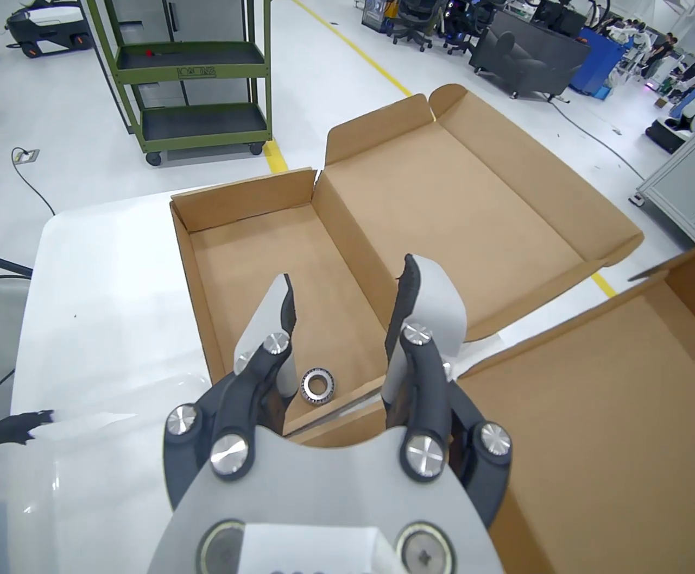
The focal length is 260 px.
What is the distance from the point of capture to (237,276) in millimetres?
353

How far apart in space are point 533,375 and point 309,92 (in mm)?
2195

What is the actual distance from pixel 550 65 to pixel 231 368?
11.153 ft

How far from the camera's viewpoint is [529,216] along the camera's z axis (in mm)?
315

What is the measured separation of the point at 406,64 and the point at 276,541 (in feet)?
10.67

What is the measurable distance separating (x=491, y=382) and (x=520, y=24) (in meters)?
3.35

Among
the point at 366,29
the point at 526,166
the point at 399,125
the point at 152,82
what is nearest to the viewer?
the point at 526,166

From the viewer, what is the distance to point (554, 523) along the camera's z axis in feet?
0.59

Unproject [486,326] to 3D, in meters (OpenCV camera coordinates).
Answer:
(0.144, 0.051, 0.252)

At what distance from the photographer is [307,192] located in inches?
16.56

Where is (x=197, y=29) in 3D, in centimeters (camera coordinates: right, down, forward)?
(-65.7, -112.3, 109.9)

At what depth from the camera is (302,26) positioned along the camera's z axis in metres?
2.65

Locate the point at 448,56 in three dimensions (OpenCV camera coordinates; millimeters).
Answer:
(1227, -2506, 2816)

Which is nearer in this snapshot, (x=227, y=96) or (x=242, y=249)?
(x=242, y=249)

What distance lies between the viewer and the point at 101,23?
79.0 cm

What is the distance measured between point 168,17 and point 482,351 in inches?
66.67

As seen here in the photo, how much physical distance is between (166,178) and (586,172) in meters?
2.74

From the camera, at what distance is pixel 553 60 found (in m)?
2.10

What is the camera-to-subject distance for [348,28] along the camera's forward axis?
9.296ft

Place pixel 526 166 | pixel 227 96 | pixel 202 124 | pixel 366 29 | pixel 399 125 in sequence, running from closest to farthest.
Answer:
pixel 526 166
pixel 399 125
pixel 202 124
pixel 227 96
pixel 366 29

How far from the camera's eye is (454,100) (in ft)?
1.27

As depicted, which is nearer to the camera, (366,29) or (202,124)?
(202,124)

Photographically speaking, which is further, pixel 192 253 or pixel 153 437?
pixel 192 253
